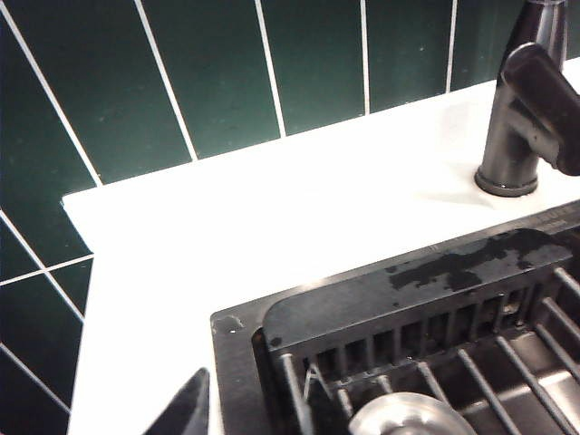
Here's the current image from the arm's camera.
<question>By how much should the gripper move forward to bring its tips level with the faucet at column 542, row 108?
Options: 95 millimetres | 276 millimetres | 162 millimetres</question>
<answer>162 millimetres</answer>
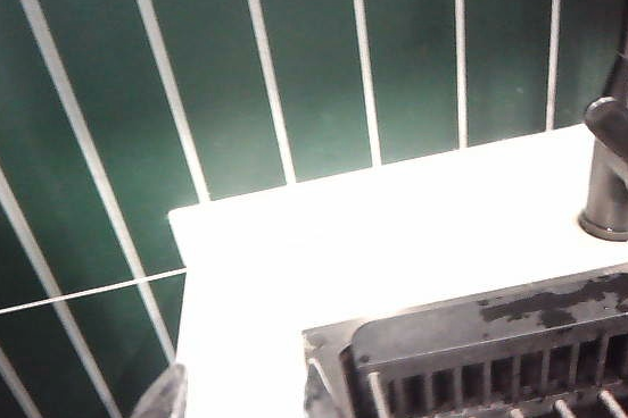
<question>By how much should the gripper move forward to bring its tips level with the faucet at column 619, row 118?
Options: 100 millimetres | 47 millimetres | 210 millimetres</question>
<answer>210 millimetres</answer>
